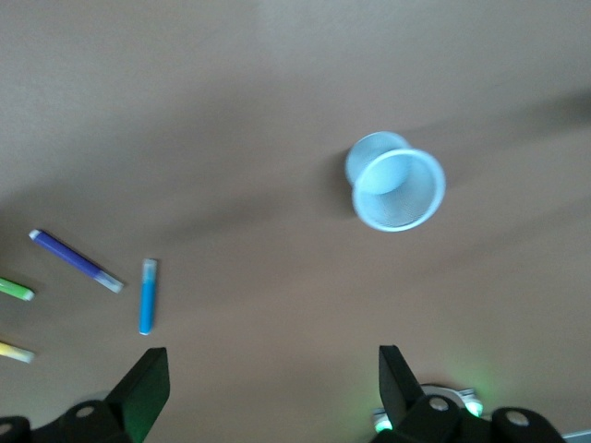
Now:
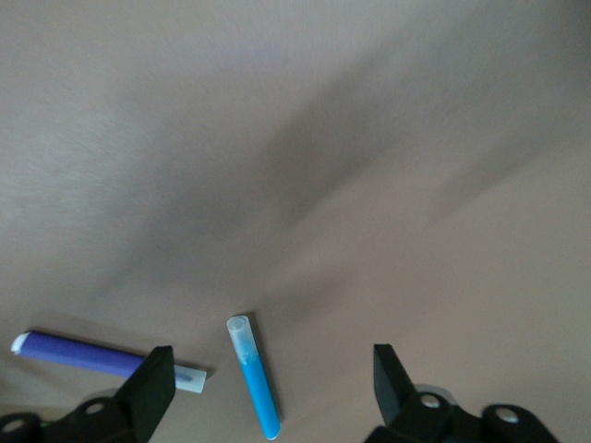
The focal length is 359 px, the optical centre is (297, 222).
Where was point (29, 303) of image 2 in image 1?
[49, 216]
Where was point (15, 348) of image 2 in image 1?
[31, 235]
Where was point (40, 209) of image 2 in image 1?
[80, 178]
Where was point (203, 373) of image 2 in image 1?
[121, 284]
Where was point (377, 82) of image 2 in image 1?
[242, 183]
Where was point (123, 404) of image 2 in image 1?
on the gripper
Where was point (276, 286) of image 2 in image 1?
[175, 250]
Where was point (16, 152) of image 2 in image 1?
[83, 153]
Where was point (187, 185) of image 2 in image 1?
[152, 192]
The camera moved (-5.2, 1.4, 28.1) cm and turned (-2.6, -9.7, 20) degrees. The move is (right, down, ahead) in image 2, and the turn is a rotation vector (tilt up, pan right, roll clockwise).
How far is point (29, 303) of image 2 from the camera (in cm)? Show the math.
Same point in image 1: (49, 216)
Lens distortion: small
Without the rotation = (49, 216) rotated by (2.6, 9.7, -20) degrees = (138, 269)
Disparity in x = 138 - 29 = 109 px
Pixels from centre = 138 - 297 = -159 px
Depth = (focal length · move right - pixels from centre · move ahead) / disparity = (359 · (-5.2) - (-159) · 28.1) / 109 = (-1866.8 - (-4467.9)) / 109 = 2601.1 / 109 = 23.9 cm
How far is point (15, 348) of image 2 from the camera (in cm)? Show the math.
Same point in image 1: (31, 235)
Lens distortion: small
Without the rotation = (31, 235) rotated by (2.6, 9.7, -20) degrees = (131, 290)
Disparity in x = 131 - 15 = 116 px
Pixels from centre = 131 - 297 = -166 px
Depth = (focal length · move right - pixels from centre · move ahead) / disparity = (359 · (-5.2) - (-166) · 28.1) / 116 = (-1866.8 - (-4664.6)) / 116 = 2797.8 / 116 = 24.1 cm
